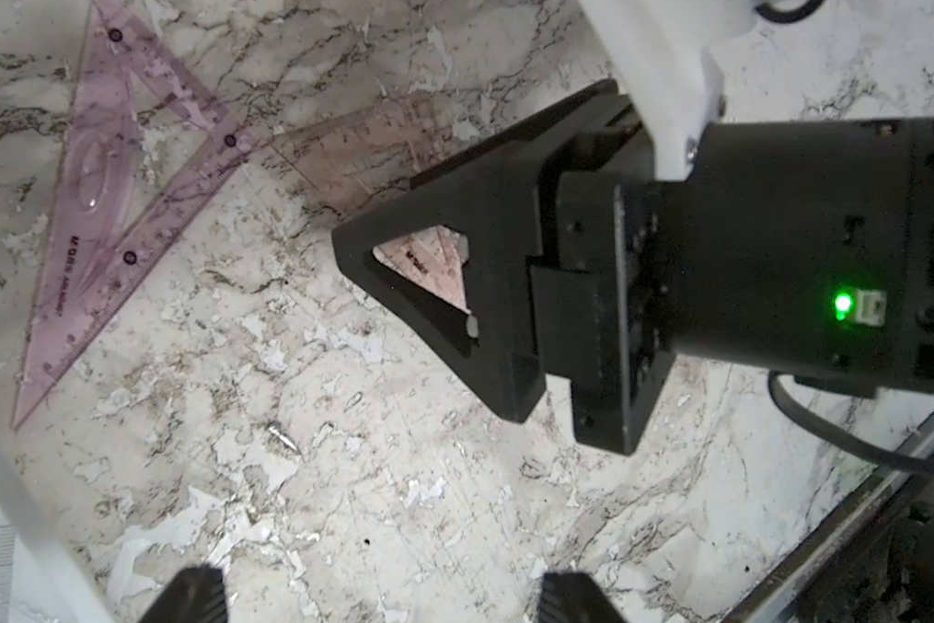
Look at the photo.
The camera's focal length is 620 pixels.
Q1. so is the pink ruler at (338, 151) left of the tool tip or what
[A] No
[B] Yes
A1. [B] Yes

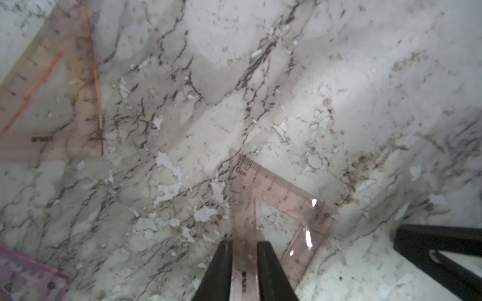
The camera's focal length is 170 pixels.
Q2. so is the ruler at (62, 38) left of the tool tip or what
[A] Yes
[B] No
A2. [A] Yes

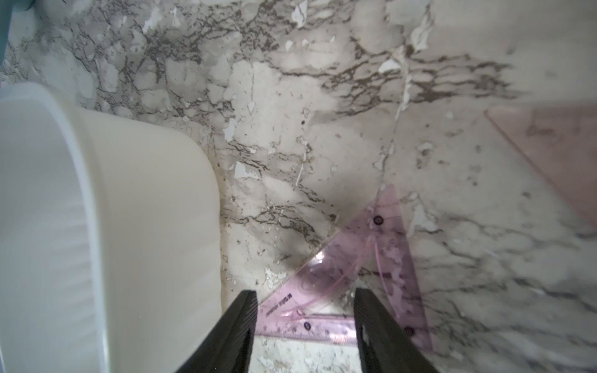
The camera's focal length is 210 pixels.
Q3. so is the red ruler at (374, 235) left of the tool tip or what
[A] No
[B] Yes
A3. [A] No

